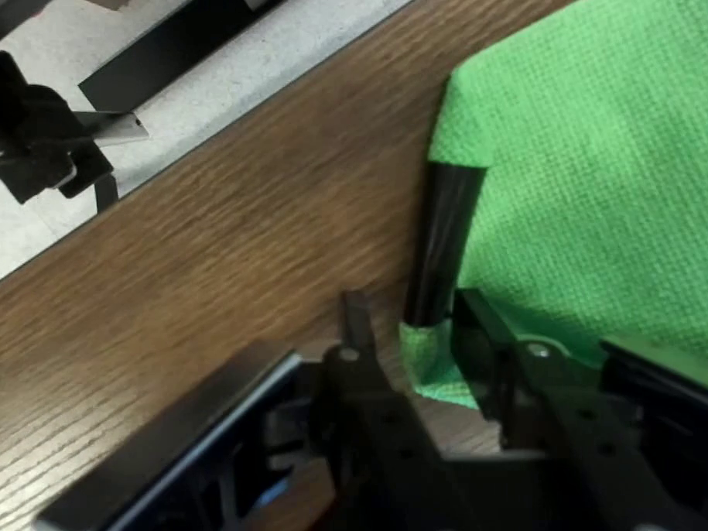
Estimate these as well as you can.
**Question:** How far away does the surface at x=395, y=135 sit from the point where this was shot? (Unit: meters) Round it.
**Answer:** Maybe 0.17 meters.

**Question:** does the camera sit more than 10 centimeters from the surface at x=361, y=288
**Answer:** yes

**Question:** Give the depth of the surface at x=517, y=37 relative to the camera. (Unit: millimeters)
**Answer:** Looks like 162 millimeters.

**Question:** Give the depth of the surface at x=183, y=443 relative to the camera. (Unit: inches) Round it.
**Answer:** I'd say 4 inches.

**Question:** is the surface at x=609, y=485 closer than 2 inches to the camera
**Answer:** no

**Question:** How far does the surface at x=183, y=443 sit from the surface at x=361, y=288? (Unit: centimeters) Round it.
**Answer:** That's roughly 9 centimeters.

